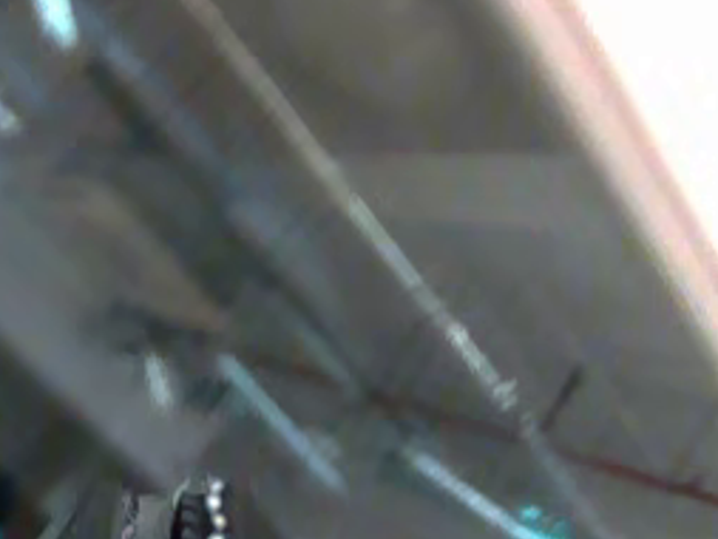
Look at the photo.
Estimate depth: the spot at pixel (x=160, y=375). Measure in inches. 146.1 inches
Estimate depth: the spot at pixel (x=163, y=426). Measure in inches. 152.3 inches
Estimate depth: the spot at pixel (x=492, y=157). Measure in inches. 102.1 inches
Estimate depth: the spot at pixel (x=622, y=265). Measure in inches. 107.4 inches
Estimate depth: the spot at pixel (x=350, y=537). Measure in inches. 156.7 inches
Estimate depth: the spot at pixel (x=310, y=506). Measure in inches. 158.6 inches
